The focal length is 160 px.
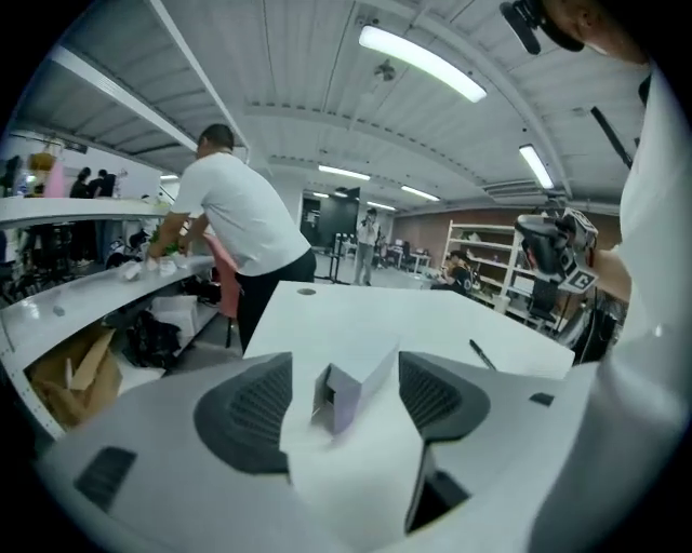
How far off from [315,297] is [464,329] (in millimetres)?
389

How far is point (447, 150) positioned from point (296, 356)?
144.22 inches

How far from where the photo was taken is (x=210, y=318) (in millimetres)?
1122

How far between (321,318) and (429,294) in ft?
1.59

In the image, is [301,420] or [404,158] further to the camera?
[404,158]

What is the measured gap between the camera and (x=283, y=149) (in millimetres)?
3043

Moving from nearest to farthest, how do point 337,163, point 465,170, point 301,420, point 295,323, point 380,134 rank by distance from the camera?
point 301,420 < point 295,323 < point 380,134 < point 465,170 < point 337,163

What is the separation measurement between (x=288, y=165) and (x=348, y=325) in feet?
15.21

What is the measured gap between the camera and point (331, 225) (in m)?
2.77

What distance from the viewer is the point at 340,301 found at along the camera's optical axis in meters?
0.42

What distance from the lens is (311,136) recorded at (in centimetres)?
252.8

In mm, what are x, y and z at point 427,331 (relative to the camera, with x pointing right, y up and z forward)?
(174, -122, 320)

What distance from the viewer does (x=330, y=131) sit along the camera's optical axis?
2.32 m

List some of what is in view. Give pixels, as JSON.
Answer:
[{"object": "box", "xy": [348, 395]}]

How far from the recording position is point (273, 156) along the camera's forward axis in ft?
11.02

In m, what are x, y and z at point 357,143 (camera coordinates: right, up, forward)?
(0.195, 2.590, 2.649)

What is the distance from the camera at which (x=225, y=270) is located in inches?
34.75

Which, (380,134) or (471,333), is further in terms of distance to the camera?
(380,134)
